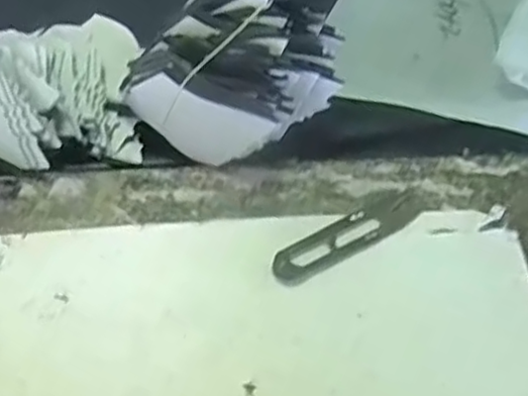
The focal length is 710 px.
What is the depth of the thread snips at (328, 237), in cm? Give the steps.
Edges: (274, 275), (421, 199)
Actual span ≈ 10.0 cm
Apparent span = √((421 − 274)² + (275 − 199)²) = 165 px
Depth = focal length × actual span ÷ apparent span = 710 × 10.0 ÷ 165 = 43.0 cm
